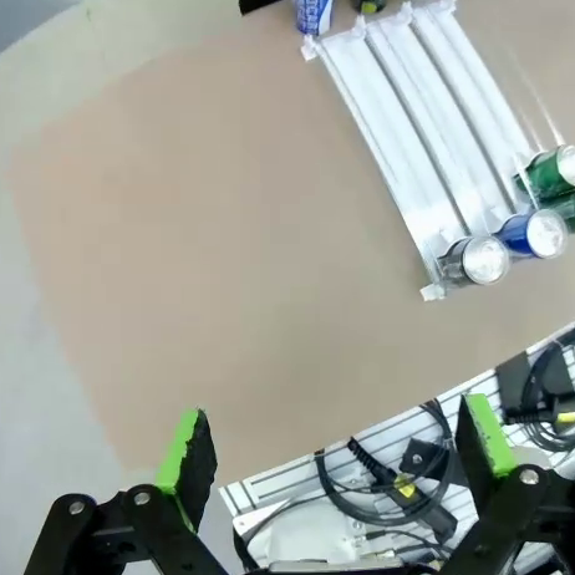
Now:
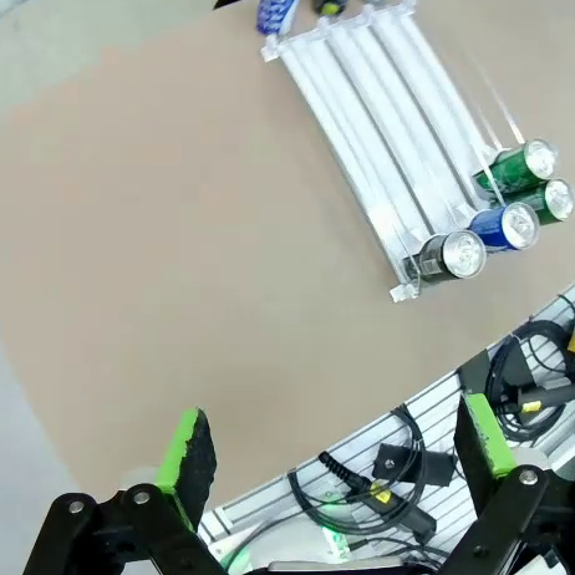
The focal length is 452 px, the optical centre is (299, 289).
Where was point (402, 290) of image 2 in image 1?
[432, 290]
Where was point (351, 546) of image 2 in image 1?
[369, 536]
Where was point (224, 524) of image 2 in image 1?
[251, 498]
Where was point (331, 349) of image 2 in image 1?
[358, 343]
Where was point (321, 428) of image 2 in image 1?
[343, 419]
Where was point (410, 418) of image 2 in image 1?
[441, 416]
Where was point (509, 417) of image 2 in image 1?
[545, 425]
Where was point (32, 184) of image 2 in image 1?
[88, 177]
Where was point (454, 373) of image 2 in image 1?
[492, 376]
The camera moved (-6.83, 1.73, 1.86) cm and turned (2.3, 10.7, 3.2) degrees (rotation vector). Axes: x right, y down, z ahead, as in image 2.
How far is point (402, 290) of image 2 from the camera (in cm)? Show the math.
Same point in image 1: (432, 290)
Lens distortion: small
Without the rotation = (432, 290) rotated by (-2.3, -10.7, -3.2) degrees = (345, 303)
Disparity in x = 345 - 402 = -57 px
Pixels from centre = 345 - 299 = 46 px
Depth = (focal length * move right - pixels from centre * move ahead) / disparity = (452 * (-6.83) - 46 * 1.86) / (-57) = (-3087.16 - 85.56) / (-57) = -3172.72 / (-57) = 55.7 cm
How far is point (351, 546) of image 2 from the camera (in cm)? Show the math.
Same point in image 1: (369, 536)
Lens distortion: too large to triangulate
Depth by eye ≈ 66.0 cm
